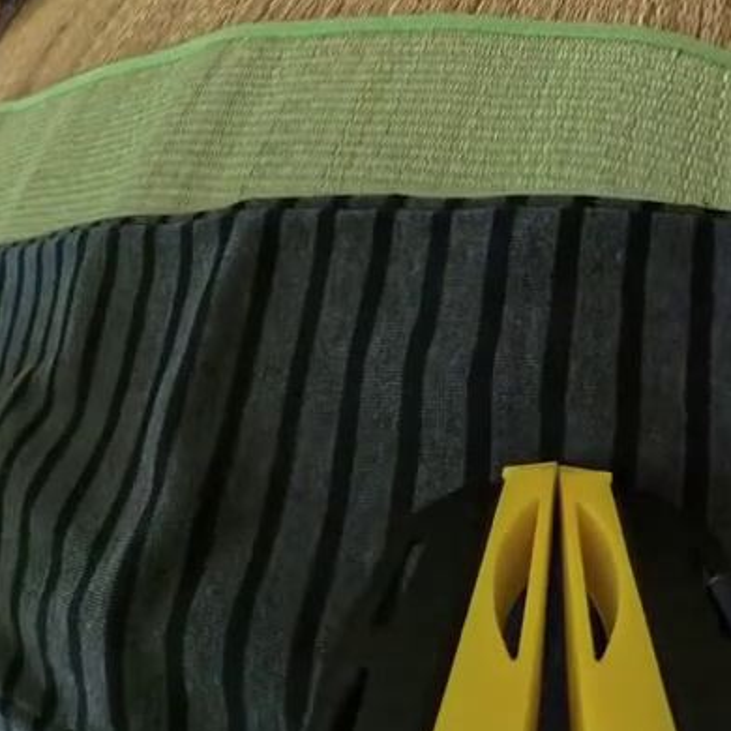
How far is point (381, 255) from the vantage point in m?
0.21

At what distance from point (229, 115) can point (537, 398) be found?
23.3 cm

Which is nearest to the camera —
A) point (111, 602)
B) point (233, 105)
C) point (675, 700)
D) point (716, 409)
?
point (675, 700)

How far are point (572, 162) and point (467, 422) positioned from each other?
0.12 meters

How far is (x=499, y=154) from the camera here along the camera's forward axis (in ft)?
0.71

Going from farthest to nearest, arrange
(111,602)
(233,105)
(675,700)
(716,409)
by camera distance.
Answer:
1. (233,105)
2. (111,602)
3. (716,409)
4. (675,700)

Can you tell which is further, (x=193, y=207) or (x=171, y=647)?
(x=193, y=207)

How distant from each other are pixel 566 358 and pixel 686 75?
15.9 cm

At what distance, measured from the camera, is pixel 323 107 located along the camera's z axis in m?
0.26

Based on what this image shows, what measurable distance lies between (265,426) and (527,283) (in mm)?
111

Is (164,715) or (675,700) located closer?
(675,700)

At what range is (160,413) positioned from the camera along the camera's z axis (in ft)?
0.74

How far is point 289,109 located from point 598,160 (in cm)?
15.8

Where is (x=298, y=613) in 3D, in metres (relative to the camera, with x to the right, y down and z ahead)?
(-0.028, 0.084, 0.176)

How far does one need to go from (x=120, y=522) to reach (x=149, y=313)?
94 millimetres

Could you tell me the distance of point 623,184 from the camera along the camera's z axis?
192mm

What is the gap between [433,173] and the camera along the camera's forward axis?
22.4cm

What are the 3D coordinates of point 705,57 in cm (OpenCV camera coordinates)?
(14.4, -16.1, 20.1)

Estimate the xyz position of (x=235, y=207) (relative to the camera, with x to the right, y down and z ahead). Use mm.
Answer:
(-64, -74, 254)

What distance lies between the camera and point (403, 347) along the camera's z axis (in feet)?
0.64

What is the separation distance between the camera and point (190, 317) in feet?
0.78

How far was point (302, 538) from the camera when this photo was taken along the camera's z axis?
18.7cm

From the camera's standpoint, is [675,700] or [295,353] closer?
[675,700]
